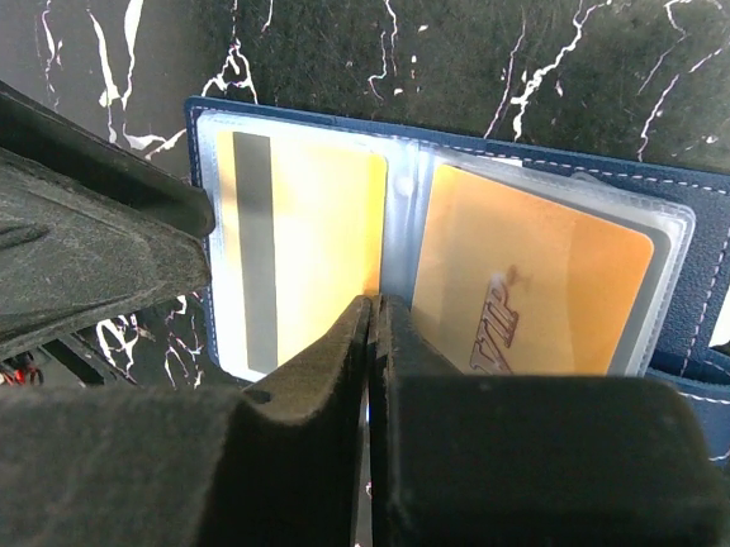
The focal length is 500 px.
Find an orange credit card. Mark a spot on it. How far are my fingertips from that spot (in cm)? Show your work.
Where the fingertips would meet: pixel (372, 304), depth ≈ 14.9 cm
Orange credit card: pixel (530, 280), depth ≈ 11.8 cm
Ahead = object depth - fingertip depth = 11.8 - 14.9 = -3.1 cm
Right of the fingertips ≈ 3.9 cm
Down from the fingertips ≈ -0.9 cm
Total distance = √(ahead² + right² + down²) = √((-3.1)² + 3.9² + (-0.9)²) = 5.1 cm
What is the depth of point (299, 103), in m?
0.146
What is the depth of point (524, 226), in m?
0.116
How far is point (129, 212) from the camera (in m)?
0.113
